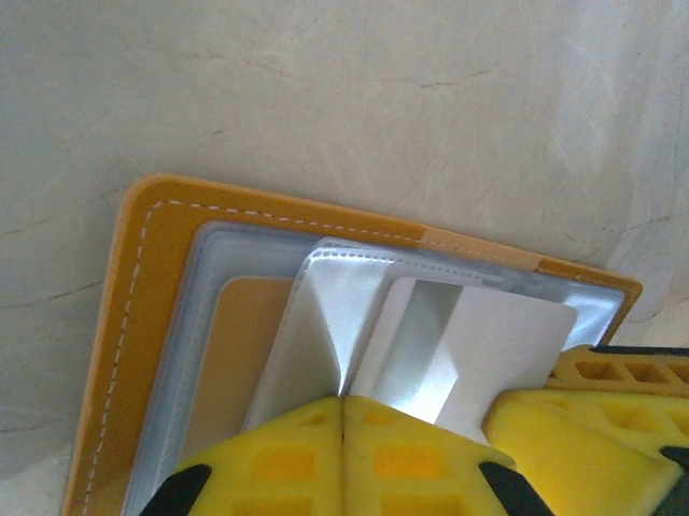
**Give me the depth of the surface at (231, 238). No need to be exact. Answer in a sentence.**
The distance from the camera to the surface at (231, 238) is 69 mm.

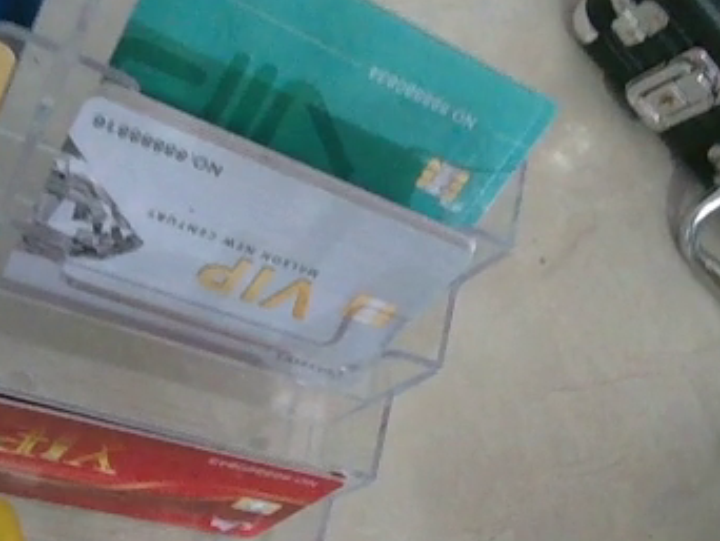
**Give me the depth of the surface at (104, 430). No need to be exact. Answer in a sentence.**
The distance from the camera to the surface at (104, 430) is 175 mm.

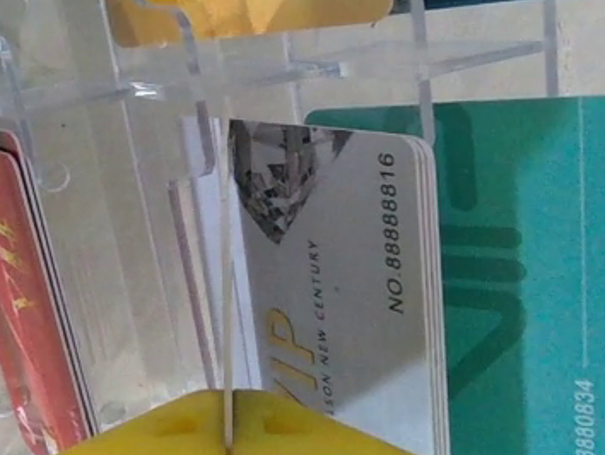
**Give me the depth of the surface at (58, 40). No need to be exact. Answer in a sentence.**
The distance from the camera to the surface at (58, 40) is 156 mm.

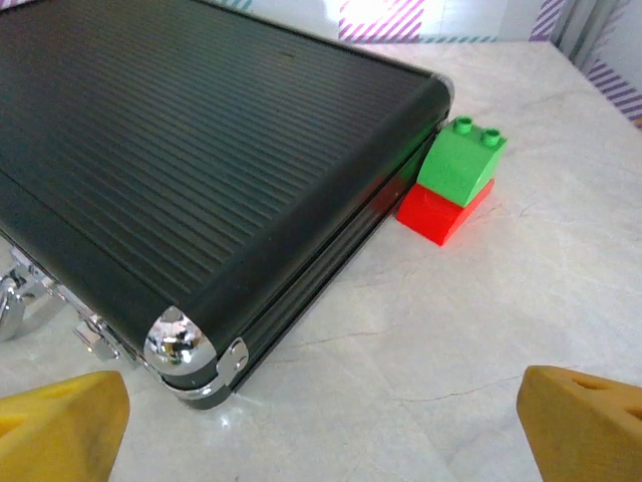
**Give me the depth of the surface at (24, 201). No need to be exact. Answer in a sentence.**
The distance from the camera to the surface at (24, 201) is 154 mm.

